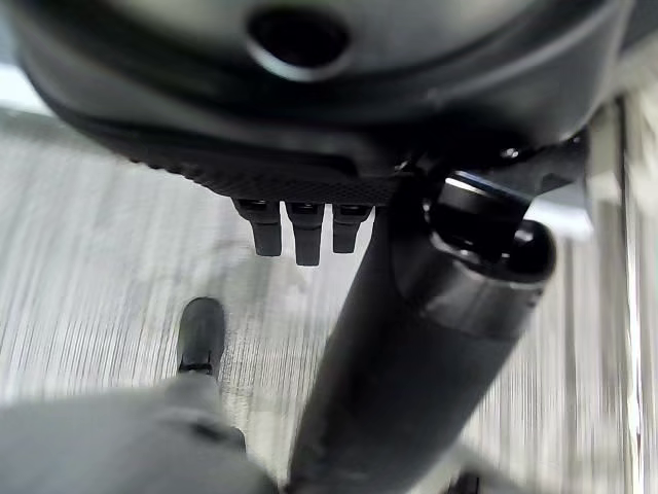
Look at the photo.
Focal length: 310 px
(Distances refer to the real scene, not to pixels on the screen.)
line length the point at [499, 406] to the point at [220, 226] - 71.2 centimeters
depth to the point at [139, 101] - 5.0 centimeters
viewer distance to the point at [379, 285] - 7.3 centimeters
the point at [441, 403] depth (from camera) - 7.6 centimeters
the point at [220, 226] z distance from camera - 58.3 centimeters
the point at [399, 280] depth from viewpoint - 6.9 centimeters
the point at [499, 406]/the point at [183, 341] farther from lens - the point at [499, 406]
